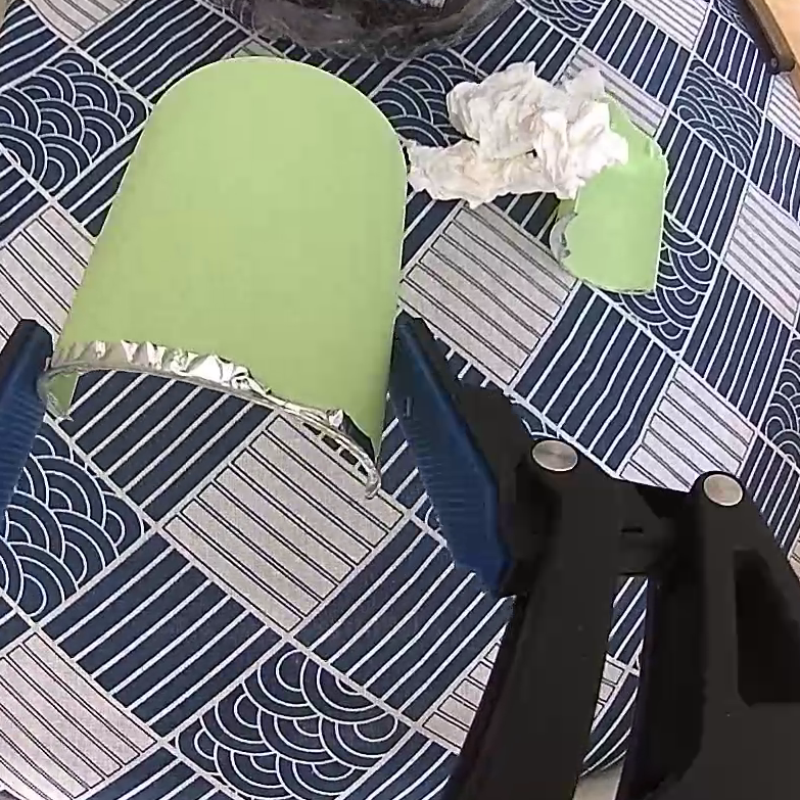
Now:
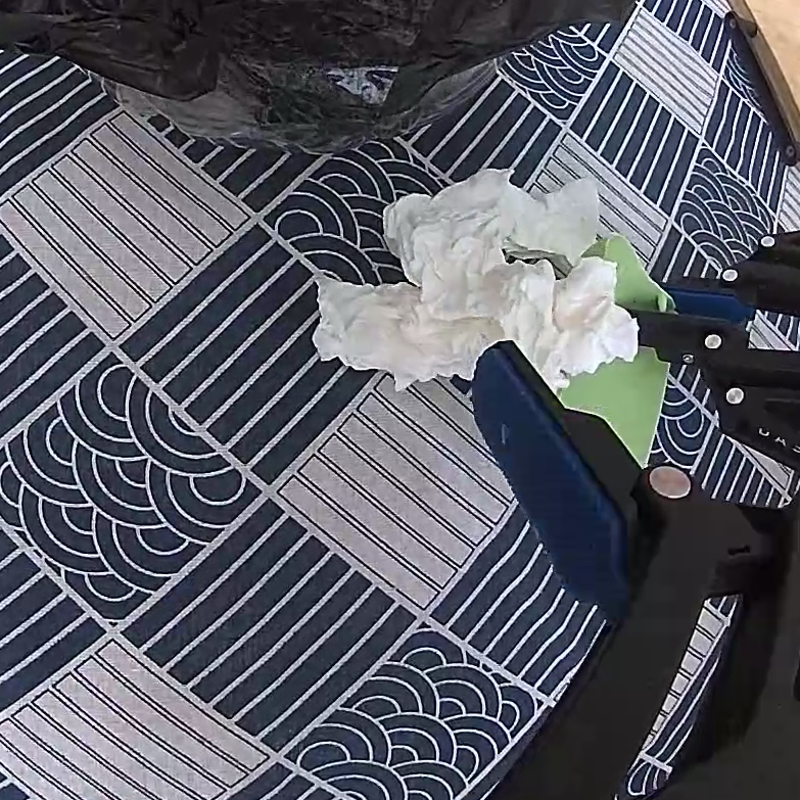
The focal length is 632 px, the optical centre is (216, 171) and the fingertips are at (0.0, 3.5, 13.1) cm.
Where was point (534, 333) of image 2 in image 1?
[556, 149]
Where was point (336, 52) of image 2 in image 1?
out of view
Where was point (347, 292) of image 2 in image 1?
[427, 153]
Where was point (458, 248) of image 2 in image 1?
[500, 109]
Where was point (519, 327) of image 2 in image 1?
[546, 147]
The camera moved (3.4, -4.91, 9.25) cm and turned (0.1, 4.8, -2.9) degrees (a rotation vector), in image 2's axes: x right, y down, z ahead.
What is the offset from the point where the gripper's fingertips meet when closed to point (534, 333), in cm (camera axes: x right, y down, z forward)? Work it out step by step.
Same point in image 1: (556, 149)
Lens distortion: too large to triangulate
Estimated depth: about 16.8 cm
Right of the camera: about 9.6 cm
Down from the camera: about 4.9 cm
Offset = (right, down, depth) - fingertips = (9.6, 4.9, 16.8) - (0.0, 3.5, 13.1) = (9.6, 1.4, 3.7) cm
Would the fingertips close on that exact spot? no
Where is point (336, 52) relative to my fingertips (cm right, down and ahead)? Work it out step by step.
Same point in image 1: out of view, so can't triangulate
Estimated depth: about 16.2 cm
Right of the camera = (x - centre x) * depth / focal length = (336 - 216) * 16.2 / 632 = 3.1 cm
Down from the camera = (y - centre y) * depth / focal length = (52 - 171) * 16.2 / 632 = -3.1 cm
Offset = (right, down, depth) - fingertips = (3.1, -3.1, 16.2) - (0.0, 3.5, 13.1) = (3.1, -6.6, 3.1) cm
Would the fingertips close on that exact spot? no
